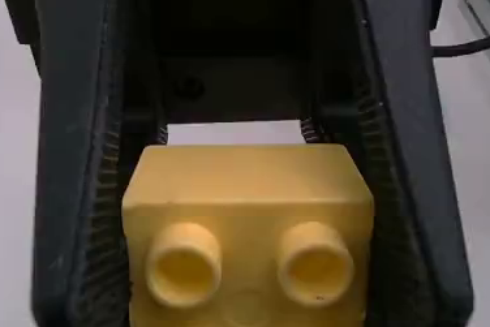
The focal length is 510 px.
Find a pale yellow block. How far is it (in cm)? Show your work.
Position in the image: (249, 237)
Opposite edges: (130, 274), (365, 274)
Apparent size = 365 - 130 = 235 px
Actual size ≈ 2.9 cm
Distance from the camera = focal length · actual size / apparent size = 510 · 2.9 / 235 = 6.3 cm
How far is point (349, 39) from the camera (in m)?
0.066
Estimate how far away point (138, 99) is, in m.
0.093
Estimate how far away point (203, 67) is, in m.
0.116
